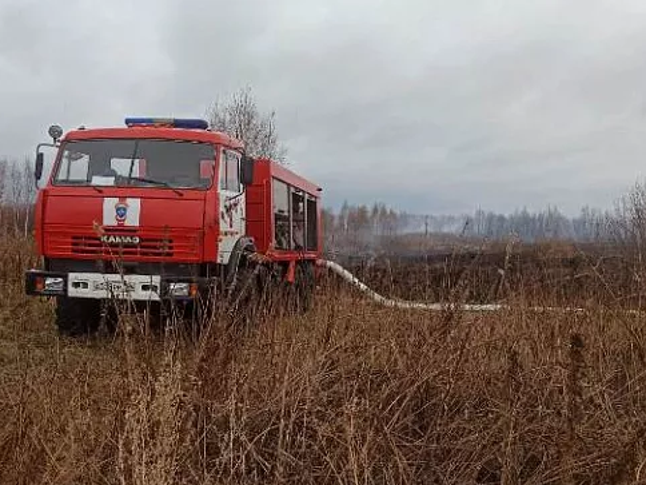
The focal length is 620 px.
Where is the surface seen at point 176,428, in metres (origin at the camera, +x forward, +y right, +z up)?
(2.97, -0.70, -0.88)

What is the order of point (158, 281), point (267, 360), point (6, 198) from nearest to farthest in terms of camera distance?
point (267, 360) < point (158, 281) < point (6, 198)

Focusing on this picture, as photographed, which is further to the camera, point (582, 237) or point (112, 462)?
point (582, 237)

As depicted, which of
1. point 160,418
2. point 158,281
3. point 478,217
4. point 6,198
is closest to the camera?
point 160,418

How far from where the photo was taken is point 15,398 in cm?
368

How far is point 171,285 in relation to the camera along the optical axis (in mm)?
6764

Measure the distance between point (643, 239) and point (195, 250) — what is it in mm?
4602

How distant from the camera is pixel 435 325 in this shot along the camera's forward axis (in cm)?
400

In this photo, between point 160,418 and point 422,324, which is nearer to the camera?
point 160,418

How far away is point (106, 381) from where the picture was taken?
12.2 feet

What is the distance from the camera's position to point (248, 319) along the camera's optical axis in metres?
4.21

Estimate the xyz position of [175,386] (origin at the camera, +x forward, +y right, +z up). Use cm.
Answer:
(299, -71, -69)

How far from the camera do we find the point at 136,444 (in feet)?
8.85

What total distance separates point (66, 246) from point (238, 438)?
481 centimetres

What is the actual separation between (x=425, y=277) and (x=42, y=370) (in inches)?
119

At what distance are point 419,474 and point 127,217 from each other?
5.10 meters

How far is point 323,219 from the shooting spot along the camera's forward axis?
553 inches

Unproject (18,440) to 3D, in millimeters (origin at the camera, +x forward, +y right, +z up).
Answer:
(3006, -1467, -950)

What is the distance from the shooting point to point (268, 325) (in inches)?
171

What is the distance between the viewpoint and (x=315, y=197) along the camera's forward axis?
13104 mm

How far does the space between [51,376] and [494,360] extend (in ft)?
9.27

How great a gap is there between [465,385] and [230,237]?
4.68 metres

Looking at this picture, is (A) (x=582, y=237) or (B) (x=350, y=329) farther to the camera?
(A) (x=582, y=237)
